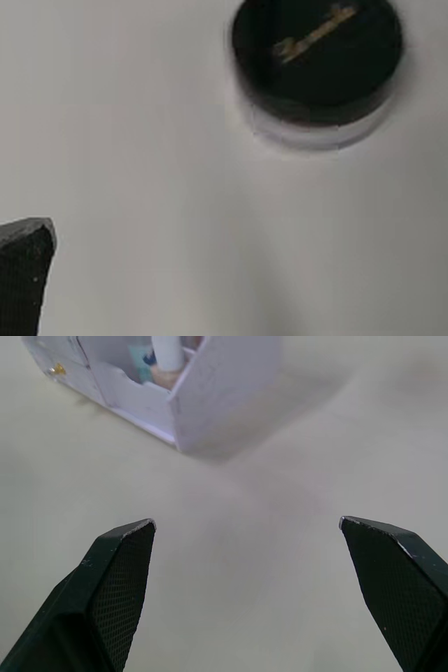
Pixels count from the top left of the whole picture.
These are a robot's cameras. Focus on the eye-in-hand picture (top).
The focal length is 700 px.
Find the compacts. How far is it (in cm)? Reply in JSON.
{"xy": [314, 50], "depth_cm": 20.3}
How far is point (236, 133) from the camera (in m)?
0.222
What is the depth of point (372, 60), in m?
0.200
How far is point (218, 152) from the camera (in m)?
0.219
